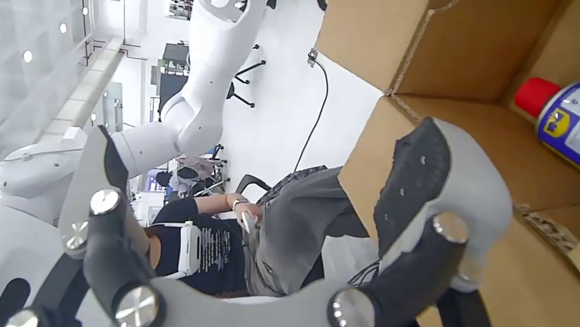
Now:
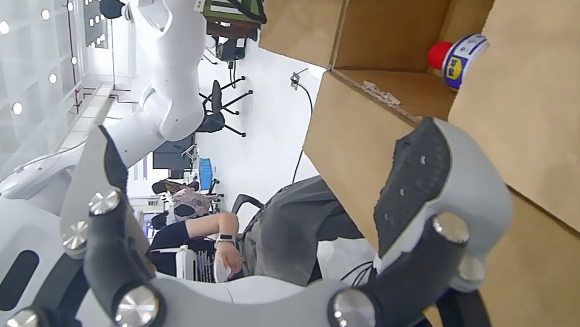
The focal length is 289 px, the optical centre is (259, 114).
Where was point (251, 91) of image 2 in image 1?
[264, 61]
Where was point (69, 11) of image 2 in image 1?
out of view
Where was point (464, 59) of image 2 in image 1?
[574, 117]
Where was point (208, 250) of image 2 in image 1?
[213, 227]
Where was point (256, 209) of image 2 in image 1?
[262, 191]
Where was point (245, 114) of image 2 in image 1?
[255, 84]
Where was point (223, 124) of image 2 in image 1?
[233, 93]
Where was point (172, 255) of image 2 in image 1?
[176, 230]
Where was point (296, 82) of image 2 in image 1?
[313, 59]
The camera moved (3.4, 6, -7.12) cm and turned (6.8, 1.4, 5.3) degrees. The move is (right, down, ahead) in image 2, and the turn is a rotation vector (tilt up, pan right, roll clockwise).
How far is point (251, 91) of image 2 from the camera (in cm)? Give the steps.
Same point in image 1: (264, 61)
Lens distortion: small
Without the rotation = (264, 61) rotated by (-6.8, -1.4, -5.3) degrees = (254, 96)
Disparity in y = 96 - 91 = 5 px, too small to triangulate
Depth by eye ≈ 319.7 cm
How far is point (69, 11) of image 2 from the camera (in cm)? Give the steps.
Same point in image 1: out of view, so can't triangulate
Depth by eye ≈ 574.1 cm
